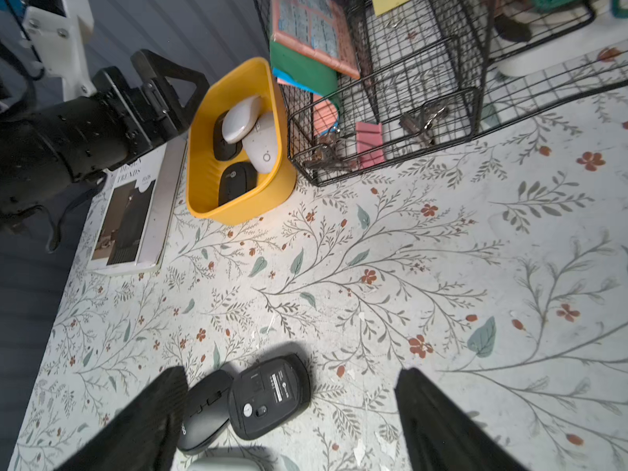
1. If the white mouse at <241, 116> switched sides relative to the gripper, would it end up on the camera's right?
yes
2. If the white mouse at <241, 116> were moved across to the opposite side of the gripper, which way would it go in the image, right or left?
right
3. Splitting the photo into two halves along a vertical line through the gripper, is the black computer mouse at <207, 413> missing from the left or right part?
right
